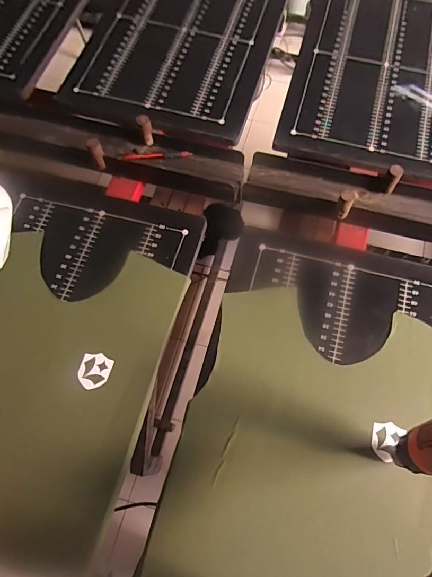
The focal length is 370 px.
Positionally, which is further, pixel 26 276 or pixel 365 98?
pixel 365 98

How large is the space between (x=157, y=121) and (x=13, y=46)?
37.4cm

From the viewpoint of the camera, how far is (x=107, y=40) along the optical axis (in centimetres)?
89.3

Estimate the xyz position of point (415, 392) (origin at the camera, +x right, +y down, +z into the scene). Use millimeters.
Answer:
(310, 163, 549)

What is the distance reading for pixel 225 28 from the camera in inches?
35.59

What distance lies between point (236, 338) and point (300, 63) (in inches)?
25.11

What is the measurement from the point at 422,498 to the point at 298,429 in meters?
0.190

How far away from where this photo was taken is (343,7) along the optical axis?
3.021 feet

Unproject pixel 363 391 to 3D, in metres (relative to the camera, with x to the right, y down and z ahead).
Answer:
(0.230, 0.161, 0.553)

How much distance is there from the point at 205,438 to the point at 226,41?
0.838 metres

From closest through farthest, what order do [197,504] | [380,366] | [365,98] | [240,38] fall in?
[197,504], [380,366], [365,98], [240,38]

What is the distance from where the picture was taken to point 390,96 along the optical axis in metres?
0.808

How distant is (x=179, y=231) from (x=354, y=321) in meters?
0.339

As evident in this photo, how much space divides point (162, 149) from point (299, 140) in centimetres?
27.0

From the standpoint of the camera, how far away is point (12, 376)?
59.3 centimetres

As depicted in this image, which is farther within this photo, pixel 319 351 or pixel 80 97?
pixel 80 97

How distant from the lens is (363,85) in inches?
32.45

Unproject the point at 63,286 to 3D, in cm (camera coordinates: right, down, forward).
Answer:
(-25.5, 0.1, 64.8)

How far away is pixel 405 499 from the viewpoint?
47.9 cm

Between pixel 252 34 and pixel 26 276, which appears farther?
pixel 252 34

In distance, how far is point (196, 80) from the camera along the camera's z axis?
849 millimetres

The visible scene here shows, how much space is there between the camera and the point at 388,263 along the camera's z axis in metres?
0.648

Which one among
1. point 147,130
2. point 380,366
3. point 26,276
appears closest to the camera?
point 380,366
